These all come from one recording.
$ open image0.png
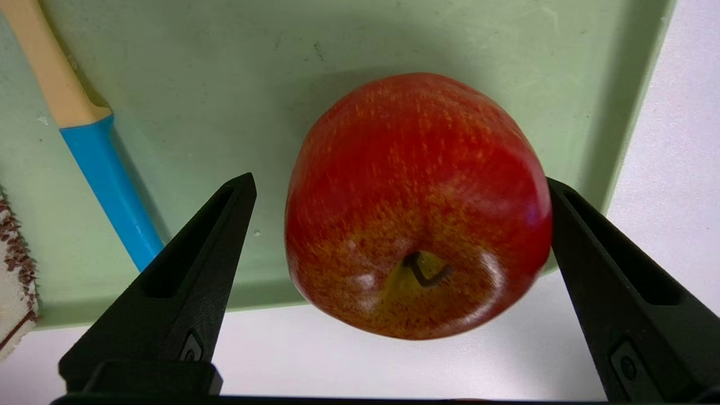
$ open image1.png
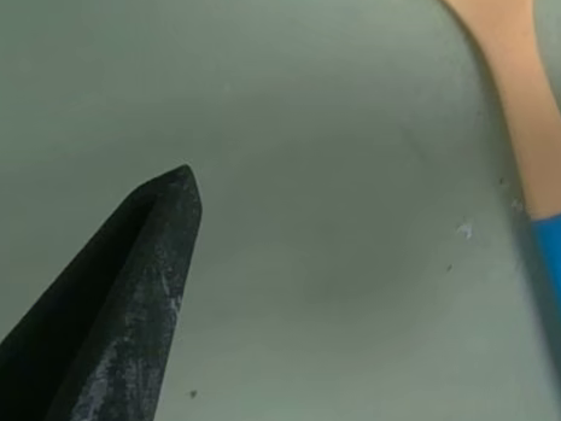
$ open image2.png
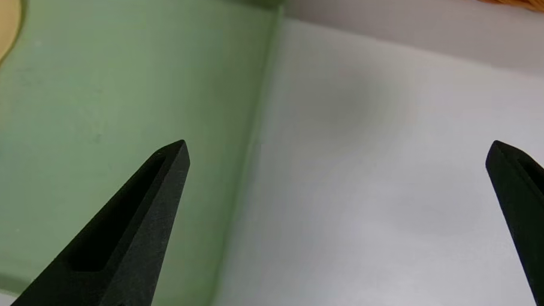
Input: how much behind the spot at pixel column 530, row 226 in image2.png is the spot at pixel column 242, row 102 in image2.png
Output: About 17.8 cm
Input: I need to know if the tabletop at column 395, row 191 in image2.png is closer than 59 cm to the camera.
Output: Yes
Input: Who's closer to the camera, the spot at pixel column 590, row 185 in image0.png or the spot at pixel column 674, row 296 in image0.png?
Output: The spot at pixel column 674, row 296 in image0.png
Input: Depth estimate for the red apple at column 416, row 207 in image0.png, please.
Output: About 8.0 cm
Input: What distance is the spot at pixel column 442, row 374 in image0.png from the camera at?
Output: About 25.0 cm
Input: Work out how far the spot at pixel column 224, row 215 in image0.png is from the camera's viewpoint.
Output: About 9.6 cm
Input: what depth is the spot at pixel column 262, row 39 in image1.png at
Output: About 17.4 cm
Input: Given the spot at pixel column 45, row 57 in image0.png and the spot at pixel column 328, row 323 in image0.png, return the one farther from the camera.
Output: The spot at pixel column 328, row 323 in image0.png
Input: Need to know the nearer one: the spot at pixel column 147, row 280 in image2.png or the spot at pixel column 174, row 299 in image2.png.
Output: The spot at pixel column 147, row 280 in image2.png
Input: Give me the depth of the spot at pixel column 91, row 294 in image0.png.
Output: About 19.4 cm
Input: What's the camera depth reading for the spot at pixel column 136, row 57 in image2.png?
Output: About 27.7 cm
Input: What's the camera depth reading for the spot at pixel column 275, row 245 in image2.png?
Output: About 26.0 cm
